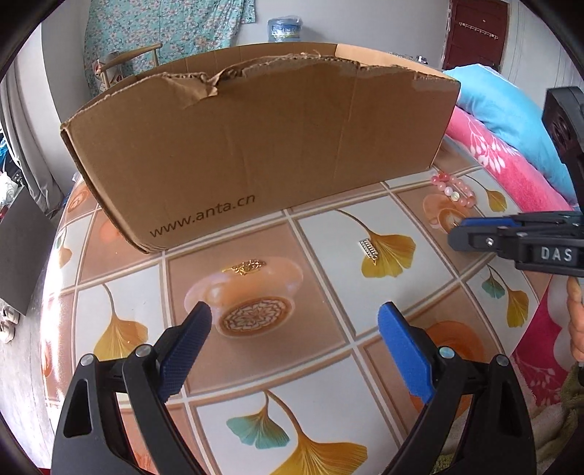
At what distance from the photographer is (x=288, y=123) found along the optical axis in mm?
110

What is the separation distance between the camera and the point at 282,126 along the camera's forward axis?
111 mm

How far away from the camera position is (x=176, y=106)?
0.077 m

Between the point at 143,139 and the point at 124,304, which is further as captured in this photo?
the point at 124,304

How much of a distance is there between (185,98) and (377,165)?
5.98 inches

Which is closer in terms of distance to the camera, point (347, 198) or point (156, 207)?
point (156, 207)

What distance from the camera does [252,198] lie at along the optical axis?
0.146m

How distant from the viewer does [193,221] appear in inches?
5.43

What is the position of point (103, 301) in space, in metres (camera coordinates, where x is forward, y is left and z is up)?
(0.119, 0.139, -0.041)

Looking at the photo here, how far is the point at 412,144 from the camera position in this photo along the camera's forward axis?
164 mm

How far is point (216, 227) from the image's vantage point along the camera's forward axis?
0.152m

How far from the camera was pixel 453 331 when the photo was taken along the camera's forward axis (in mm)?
109

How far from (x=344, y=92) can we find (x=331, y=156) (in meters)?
0.047

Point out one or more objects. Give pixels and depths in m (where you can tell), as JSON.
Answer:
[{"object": "silver comb-shaped earring", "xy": [369, 249], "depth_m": 0.147}, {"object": "table", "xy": [321, 226], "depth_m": 0.159}, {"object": "gold ornament", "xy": [248, 266], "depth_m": 0.139}, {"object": "bracelet", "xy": [454, 189]}, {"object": "open cardboard box", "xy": [256, 145], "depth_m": 0.115}]

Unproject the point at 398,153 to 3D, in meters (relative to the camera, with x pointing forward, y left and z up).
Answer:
(0.168, -0.092, 0.080)

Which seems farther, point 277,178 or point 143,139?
point 277,178

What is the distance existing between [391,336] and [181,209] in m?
0.136

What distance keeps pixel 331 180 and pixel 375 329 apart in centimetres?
11.0
